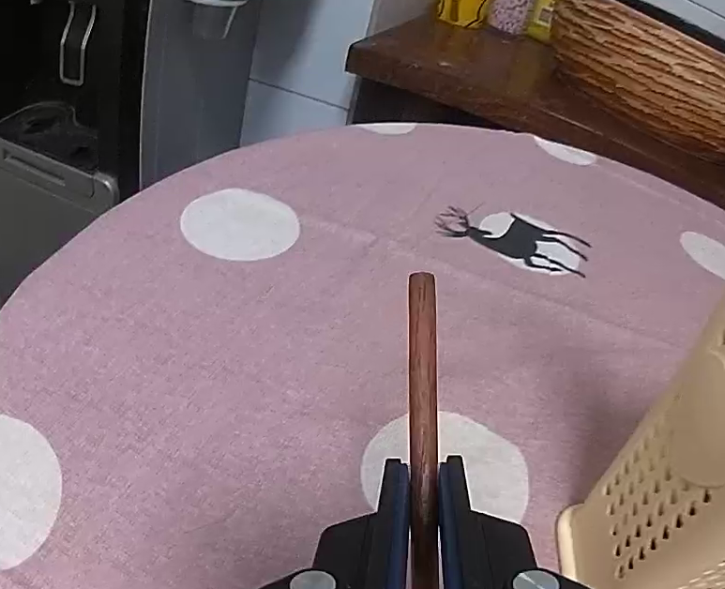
Input: I want the depth gap: how far behind the spot at column 475, row 248 is the wicker basket seen at column 668, row 73?
A. 38.9 cm
B. 19.7 cm
Output: B.
Input: Depth reading at the spot at column 153, row 439?
A. 21.4 cm
B. 13.2 cm
C. 56.3 cm
D. 34.7 cm
Output: A.
Input: depth check: the spot at column 513, row 357 beyond the pink dotted tablecloth seen at column 143, row 354?
A. Yes
B. No
Output: A.
